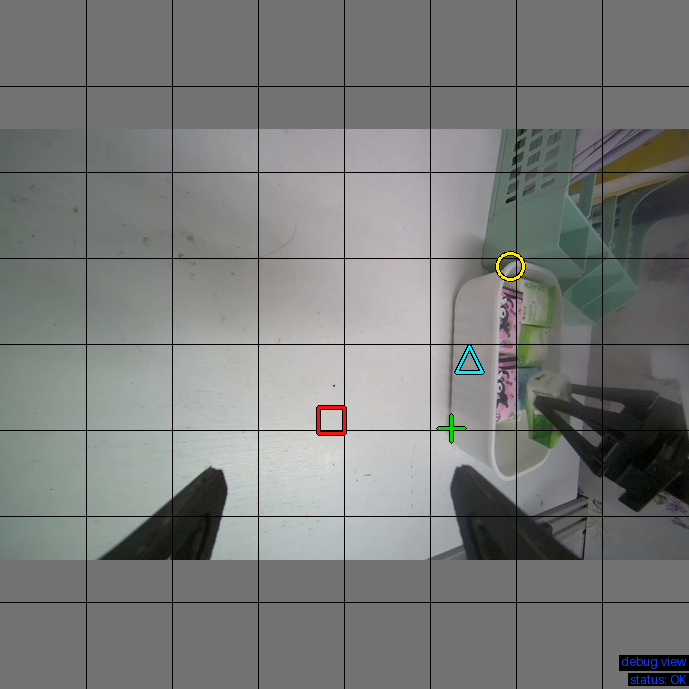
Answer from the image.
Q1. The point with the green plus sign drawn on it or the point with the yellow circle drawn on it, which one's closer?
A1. the point with the yellow circle drawn on it

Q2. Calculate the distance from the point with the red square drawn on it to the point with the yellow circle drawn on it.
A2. 25.6 centimeters

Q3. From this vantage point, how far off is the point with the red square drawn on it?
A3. 24.4 centimeters

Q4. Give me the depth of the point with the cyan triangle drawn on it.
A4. 30.3 centimeters

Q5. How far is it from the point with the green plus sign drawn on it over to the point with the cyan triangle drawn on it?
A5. 9.3 centimeters

